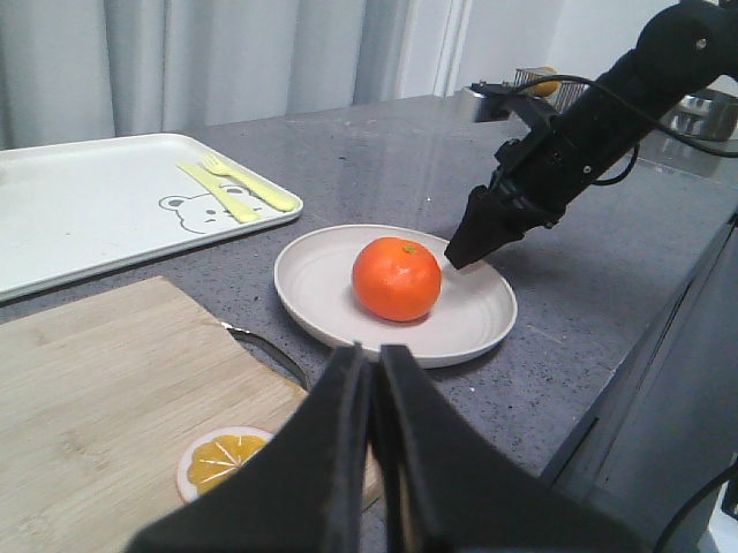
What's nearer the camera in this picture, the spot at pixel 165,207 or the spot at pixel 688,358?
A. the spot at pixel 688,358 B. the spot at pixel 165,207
B.
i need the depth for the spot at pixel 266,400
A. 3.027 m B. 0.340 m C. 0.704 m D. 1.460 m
B.
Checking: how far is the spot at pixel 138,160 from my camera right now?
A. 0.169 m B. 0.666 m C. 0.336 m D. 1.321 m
B.
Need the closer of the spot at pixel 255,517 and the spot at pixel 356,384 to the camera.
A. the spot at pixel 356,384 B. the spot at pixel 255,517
B.
